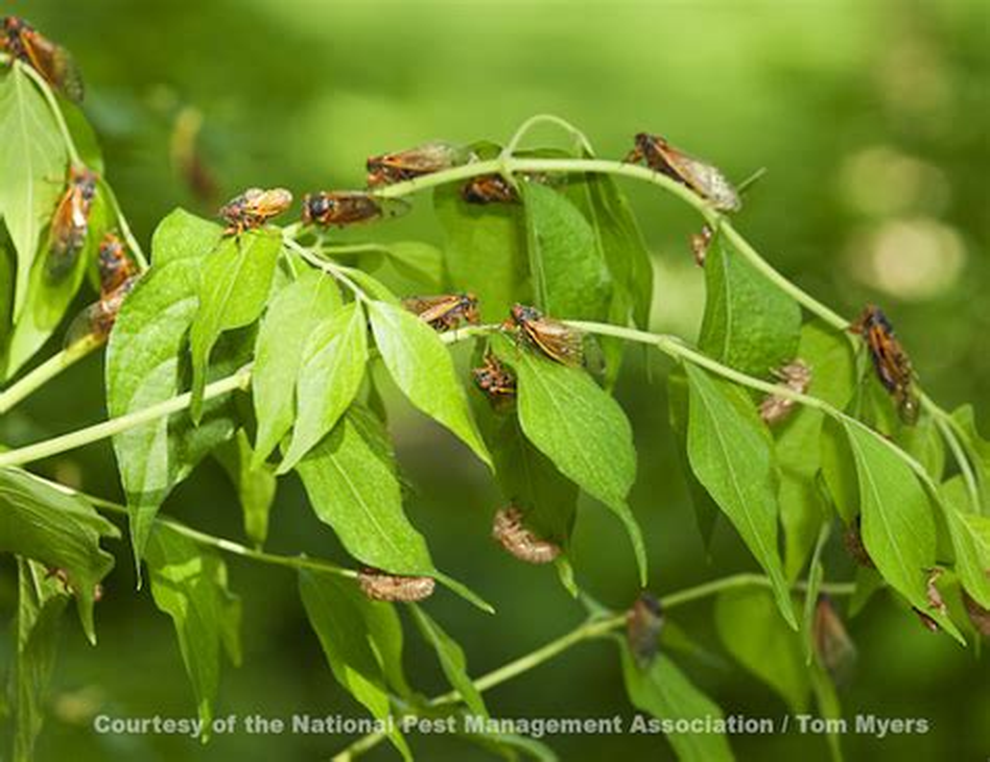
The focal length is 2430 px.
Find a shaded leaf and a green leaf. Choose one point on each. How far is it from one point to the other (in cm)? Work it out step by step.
Shaded leaf: pixel (738, 470), depth ≈ 66.5 cm
Green leaf: pixel (153, 385), depth ≈ 65.7 cm
Offset in the image plane ≈ 16.1 cm
Depth offset = 66.5 - 65.7 = 0.8 cm
Straight-line distance = √(offset in the image plane² + depth offset²) = √(16.1² + 0.8²) = 16.1 cm
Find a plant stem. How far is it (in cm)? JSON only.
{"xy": [587, 633], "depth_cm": 83.8}
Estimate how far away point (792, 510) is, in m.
0.762
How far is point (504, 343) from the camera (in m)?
0.648
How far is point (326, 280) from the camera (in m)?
0.640
